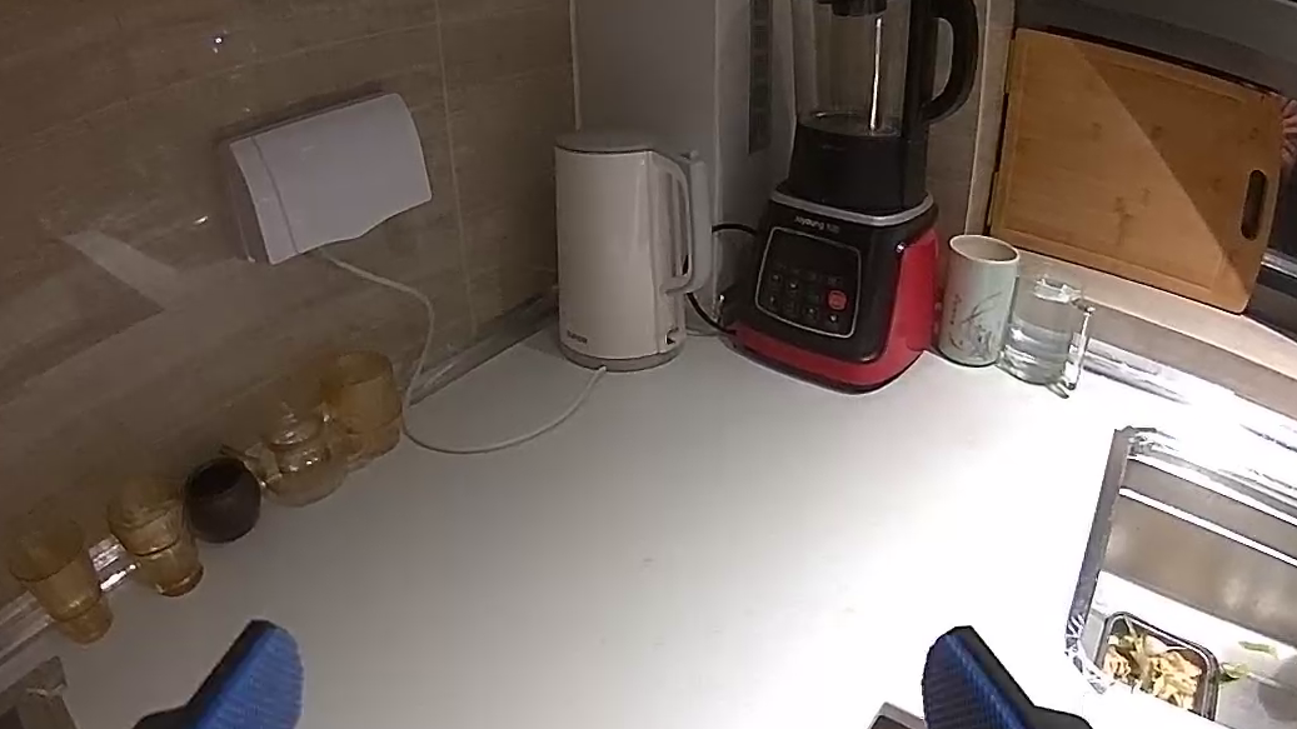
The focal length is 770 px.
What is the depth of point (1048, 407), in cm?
77.0
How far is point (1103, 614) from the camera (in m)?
0.752
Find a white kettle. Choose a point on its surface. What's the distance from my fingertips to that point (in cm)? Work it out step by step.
Where the fingertips would meet: pixel (607, 632), depth ≈ 13.1 cm
White kettle: pixel (634, 210), depth ≈ 77.0 cm
Ahead = object depth − fingertip depth = 77.0 − 13.1 = 63.9 cm
Right of the fingertips ≈ 2.7 cm
Down from the fingertips ≈ -26.1 cm
Straight-line distance = √(ahead² + right² + down²) = √(63.9² + 2.7² + (-26.1)²) = 69.1 cm
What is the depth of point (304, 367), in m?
0.724
